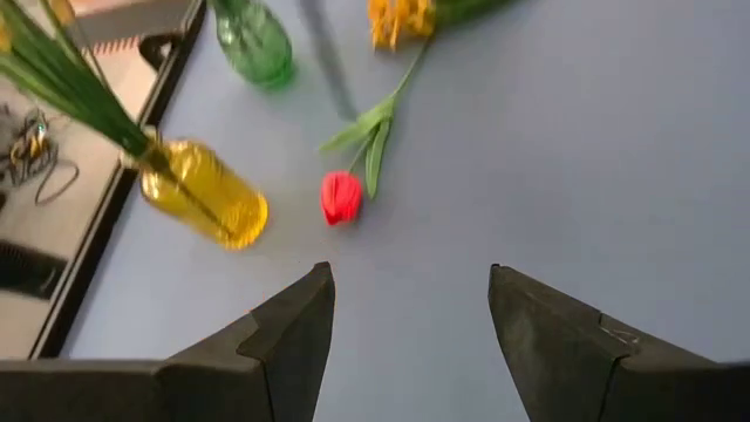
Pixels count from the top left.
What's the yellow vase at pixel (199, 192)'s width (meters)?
approx. 0.058 m
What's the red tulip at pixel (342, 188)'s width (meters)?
approx. 0.034 m
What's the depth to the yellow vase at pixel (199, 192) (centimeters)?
approx. 29.6 cm
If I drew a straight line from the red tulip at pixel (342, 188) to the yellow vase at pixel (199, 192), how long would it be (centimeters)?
approx. 11.2 cm
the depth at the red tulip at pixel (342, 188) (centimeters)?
approx. 31.9 cm
